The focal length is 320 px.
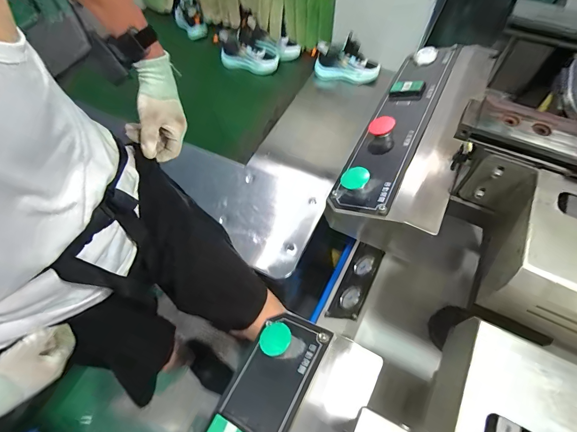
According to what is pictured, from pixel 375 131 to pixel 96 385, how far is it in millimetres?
1368

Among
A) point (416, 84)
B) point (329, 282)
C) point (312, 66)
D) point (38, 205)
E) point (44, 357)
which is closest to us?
point (38, 205)

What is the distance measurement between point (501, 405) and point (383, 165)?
0.317m

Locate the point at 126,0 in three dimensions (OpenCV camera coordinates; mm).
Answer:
(-212, -283, 421)

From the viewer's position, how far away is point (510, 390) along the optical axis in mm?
281

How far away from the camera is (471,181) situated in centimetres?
38.6

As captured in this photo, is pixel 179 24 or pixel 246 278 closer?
pixel 246 278

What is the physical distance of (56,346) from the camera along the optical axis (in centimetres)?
47.8

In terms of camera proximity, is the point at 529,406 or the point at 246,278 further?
the point at 246,278

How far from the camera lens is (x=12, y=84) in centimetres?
23.2

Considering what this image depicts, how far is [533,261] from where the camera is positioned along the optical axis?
0.921 ft

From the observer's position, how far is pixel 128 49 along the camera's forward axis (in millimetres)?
460

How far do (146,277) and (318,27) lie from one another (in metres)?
0.989

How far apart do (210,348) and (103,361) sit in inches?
29.00

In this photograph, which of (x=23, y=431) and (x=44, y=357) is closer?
(x=44, y=357)

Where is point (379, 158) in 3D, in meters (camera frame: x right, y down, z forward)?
(0.140, -0.088, 0.492)

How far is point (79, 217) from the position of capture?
37.8cm

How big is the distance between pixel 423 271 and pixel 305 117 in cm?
72.4

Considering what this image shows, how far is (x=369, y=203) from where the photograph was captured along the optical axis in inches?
17.45

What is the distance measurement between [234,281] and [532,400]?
471mm

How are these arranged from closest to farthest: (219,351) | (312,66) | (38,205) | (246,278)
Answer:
(38,205) < (246,278) < (312,66) < (219,351)

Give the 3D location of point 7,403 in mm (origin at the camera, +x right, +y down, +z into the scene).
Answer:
(-352, 235, 402)

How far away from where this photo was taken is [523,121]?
0.338 m
